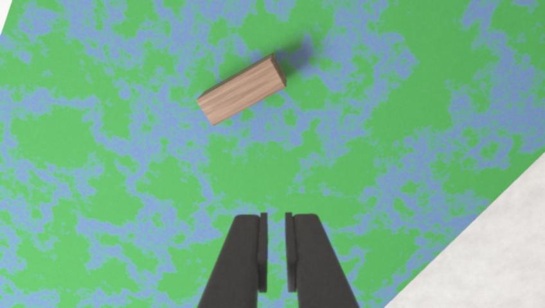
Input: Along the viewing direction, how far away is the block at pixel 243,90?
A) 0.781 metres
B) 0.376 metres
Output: B
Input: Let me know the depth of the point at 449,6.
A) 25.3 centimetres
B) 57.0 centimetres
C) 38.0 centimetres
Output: C
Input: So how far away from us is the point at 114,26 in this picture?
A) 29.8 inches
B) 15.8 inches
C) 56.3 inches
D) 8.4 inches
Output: B
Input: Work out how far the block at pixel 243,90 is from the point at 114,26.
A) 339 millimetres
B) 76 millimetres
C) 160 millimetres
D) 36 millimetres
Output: C
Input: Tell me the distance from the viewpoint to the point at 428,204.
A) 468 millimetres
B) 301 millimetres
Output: A
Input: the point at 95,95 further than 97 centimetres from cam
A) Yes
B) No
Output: B
